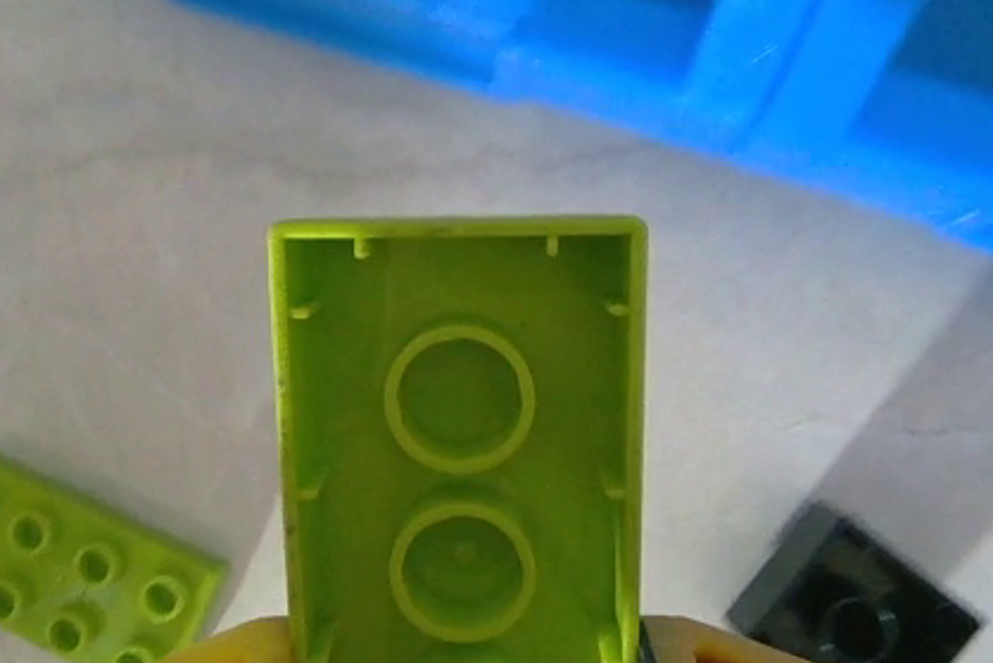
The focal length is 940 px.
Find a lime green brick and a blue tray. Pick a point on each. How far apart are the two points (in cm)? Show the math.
Lime green brick: at (22, 550), depth ≈ 19.5 cm
Blue tray: at (730, 10), depth ≈ 12.8 cm
Offset in the image plane ≈ 15.8 cm
Depth offset = 19.5 − 12.8 = 6.7 cm
Straight-line distance = √(offset in the image plane² + depth offset²) = √(15.8² + 6.7²) = 17.2 cm
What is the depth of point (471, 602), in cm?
8.8
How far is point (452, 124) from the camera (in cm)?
20.3
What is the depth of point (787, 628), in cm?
17.2
